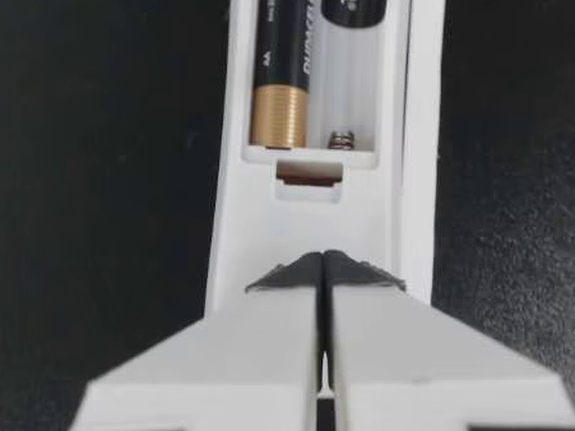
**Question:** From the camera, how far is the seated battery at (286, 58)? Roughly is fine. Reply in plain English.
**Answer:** The depth at the seated battery at (286, 58) is 8 inches.

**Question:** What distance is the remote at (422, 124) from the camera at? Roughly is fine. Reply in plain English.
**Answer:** The remote at (422, 124) appears at a camera distance of 8 inches.

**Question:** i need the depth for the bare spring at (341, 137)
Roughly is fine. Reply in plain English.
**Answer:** The bare spring at (341, 137) appears at a camera distance of 8 inches.

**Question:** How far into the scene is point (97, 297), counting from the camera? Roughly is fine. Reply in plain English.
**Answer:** The image puts point (97, 297) at a depth of 9 inches.

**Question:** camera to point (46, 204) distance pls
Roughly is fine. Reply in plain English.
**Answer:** From the look of it, point (46, 204) is 9 inches from the camera.

